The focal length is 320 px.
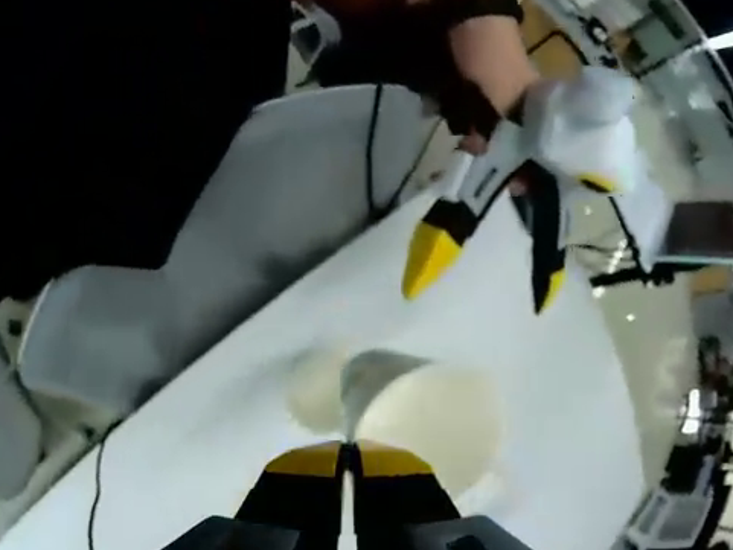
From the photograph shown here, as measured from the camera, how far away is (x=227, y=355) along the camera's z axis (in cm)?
31.1

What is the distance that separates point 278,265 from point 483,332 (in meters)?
0.29

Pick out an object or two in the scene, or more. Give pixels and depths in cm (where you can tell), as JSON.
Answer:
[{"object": "table", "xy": [221, 431], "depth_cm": 29.2}, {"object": "patterned cup", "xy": [427, 409]}]

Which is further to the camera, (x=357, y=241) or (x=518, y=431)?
(x=518, y=431)

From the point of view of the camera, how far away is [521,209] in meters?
0.49

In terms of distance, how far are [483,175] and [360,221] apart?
0.758ft

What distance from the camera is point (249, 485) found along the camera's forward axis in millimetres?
288

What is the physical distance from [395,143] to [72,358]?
375mm

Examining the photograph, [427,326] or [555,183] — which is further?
[427,326]

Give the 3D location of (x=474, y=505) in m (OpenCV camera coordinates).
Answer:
(0.142, 0.284, 0.314)

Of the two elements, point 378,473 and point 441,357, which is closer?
point 378,473

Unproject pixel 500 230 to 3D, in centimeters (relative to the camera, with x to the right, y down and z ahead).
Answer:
(21.1, -7.2, 47.7)

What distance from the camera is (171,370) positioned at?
300 mm

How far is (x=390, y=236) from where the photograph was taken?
1.329ft

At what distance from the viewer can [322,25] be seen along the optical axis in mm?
591

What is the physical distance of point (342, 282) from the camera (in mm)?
371

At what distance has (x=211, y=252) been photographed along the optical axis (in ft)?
0.93

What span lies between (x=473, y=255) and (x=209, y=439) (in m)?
0.41
